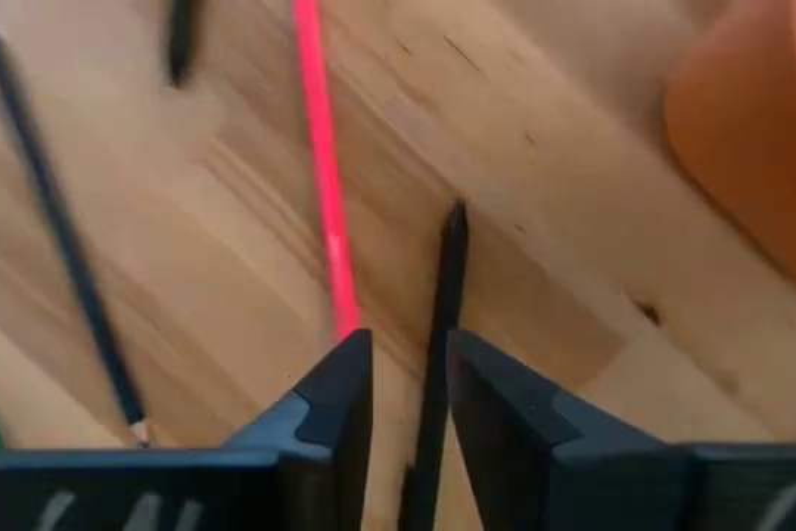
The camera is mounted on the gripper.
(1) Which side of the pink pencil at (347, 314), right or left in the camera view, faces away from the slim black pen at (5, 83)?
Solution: right
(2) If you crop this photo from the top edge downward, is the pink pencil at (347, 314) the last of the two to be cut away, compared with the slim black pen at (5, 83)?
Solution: yes
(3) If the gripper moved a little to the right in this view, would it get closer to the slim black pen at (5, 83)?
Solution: no
